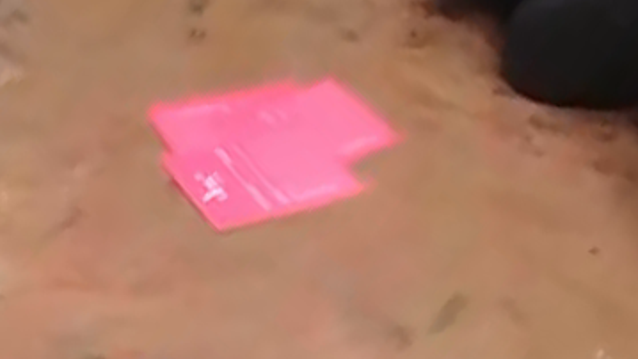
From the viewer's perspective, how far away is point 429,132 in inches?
22.44

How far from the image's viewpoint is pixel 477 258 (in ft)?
1.629

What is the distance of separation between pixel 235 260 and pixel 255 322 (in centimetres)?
3.9

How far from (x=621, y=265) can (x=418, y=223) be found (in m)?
0.086

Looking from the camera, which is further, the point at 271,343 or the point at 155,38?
the point at 155,38

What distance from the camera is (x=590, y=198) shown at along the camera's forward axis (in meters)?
0.541

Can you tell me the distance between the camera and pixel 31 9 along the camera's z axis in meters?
0.597

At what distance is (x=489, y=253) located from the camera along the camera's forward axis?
1.641 ft

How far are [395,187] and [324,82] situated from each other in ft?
0.264

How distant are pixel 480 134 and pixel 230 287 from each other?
0.173 metres

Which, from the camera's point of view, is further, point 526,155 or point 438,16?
point 438,16

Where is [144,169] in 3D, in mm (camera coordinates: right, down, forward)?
(-76, -4, 510)

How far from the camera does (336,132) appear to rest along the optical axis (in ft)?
1.823

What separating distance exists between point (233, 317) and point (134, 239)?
0.195 ft

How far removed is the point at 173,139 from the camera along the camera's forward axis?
1.729ft

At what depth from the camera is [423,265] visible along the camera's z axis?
484 millimetres

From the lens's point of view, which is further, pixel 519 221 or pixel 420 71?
pixel 420 71

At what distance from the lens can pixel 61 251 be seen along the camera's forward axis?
460 millimetres

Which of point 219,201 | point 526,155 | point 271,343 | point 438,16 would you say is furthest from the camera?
point 438,16

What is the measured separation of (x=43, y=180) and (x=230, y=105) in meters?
0.101

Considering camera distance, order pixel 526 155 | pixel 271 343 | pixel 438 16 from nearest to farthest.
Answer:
pixel 271 343 < pixel 526 155 < pixel 438 16

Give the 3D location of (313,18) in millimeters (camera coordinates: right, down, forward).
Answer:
(-3, -85, 633)

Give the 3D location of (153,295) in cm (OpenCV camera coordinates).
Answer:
(-6.3, 4.5, 44.4)
